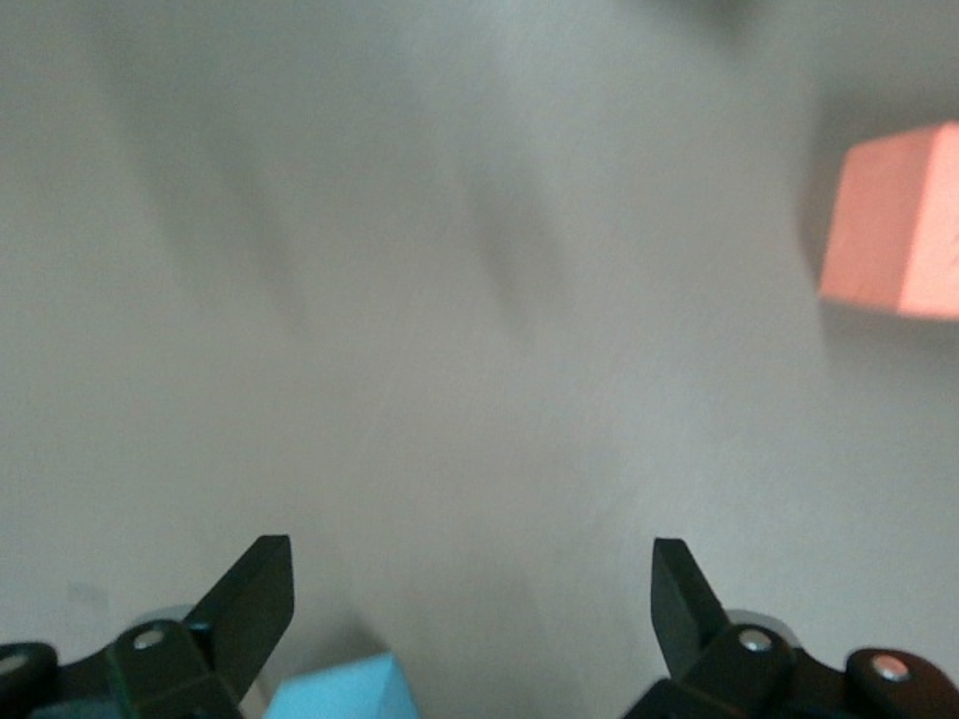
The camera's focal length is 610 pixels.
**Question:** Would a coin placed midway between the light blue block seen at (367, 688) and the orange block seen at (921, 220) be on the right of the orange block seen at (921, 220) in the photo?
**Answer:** No.

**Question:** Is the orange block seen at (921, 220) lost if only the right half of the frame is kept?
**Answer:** No.

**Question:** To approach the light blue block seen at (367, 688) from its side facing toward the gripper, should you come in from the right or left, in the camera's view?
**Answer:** Right.

